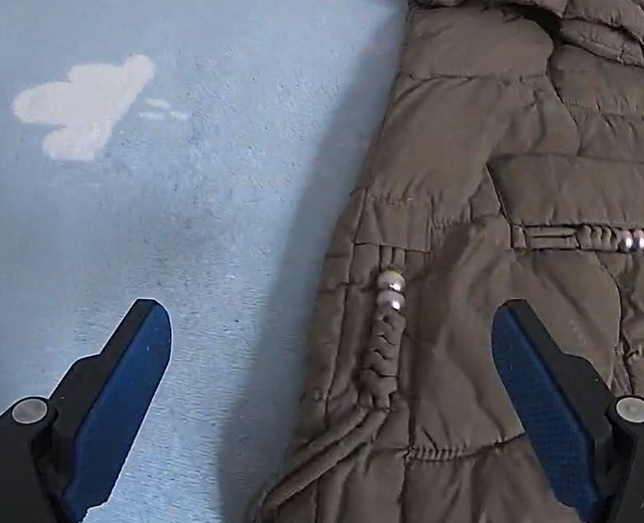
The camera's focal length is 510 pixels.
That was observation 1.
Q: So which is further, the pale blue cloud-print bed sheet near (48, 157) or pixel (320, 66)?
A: pixel (320, 66)
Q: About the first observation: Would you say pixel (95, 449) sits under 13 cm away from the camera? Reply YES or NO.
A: YES
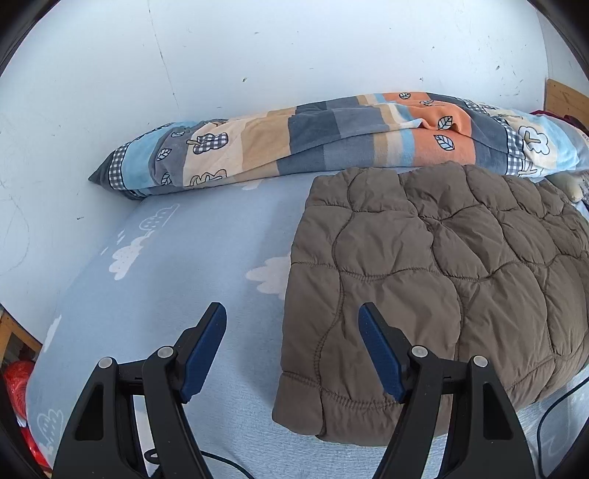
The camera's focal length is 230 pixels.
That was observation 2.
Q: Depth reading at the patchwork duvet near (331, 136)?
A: approx. 45.2 cm
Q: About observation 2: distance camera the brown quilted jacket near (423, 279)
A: approx. 15.5 cm
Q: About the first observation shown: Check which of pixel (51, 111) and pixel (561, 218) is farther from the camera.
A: pixel (51, 111)
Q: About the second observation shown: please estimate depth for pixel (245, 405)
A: approx. 18.4 cm
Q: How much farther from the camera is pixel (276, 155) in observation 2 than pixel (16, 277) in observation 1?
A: 26.9 cm
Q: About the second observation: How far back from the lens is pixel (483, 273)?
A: approx. 14.2 cm
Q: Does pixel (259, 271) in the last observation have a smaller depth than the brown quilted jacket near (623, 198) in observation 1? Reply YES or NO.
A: NO
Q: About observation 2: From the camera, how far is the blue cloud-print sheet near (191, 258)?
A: approx. 37.5 cm
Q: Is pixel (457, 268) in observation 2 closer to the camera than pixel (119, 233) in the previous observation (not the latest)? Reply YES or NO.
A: YES
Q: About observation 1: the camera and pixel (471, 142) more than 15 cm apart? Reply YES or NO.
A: YES
